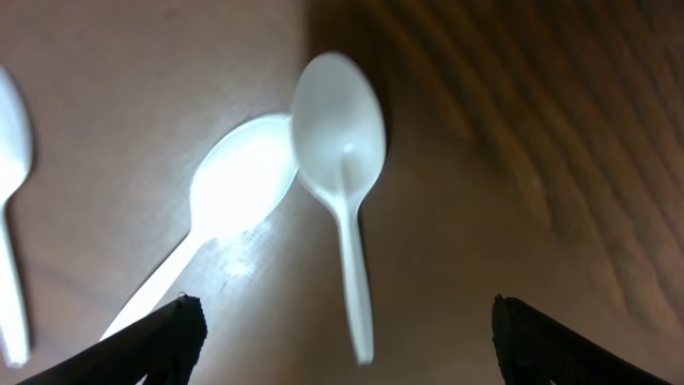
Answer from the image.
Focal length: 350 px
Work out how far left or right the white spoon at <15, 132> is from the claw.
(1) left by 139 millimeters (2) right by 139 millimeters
(1)
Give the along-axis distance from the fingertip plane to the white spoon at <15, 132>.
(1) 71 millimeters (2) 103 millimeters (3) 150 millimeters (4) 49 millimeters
(1)
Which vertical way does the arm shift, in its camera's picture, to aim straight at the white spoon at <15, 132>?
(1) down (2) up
(2)
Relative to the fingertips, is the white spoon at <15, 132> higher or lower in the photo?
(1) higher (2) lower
(1)
